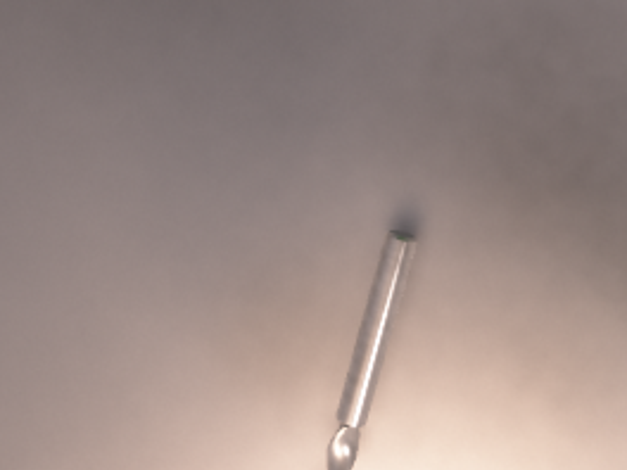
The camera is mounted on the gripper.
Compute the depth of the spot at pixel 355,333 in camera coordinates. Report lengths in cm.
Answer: 13.1
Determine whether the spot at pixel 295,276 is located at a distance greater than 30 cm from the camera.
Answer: Nope.
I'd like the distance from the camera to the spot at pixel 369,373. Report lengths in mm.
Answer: 126
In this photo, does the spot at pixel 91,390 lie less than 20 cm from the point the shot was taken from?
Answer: Yep.
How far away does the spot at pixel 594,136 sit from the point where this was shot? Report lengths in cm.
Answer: 11.6
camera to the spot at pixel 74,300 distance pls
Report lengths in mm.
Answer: 143
